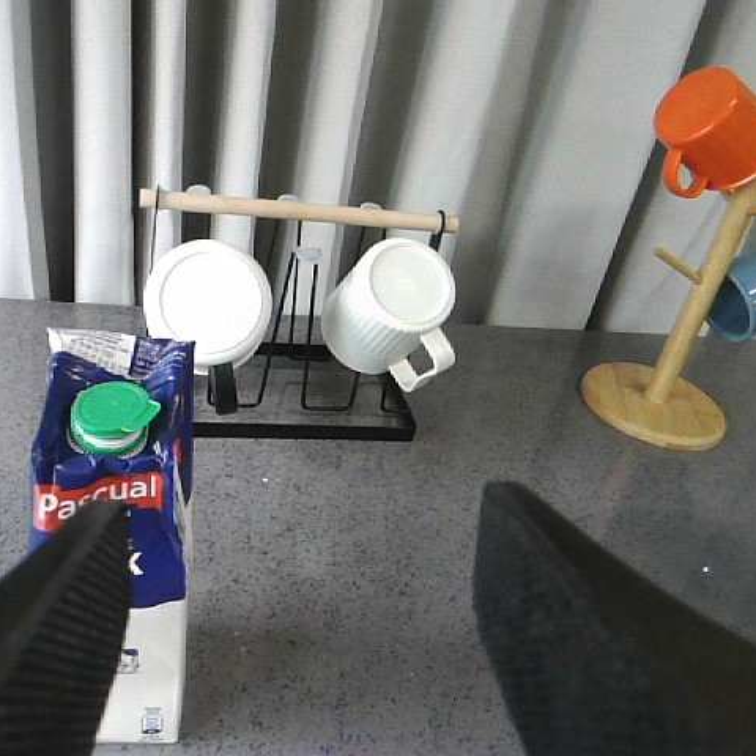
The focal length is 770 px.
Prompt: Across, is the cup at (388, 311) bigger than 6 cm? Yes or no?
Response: yes

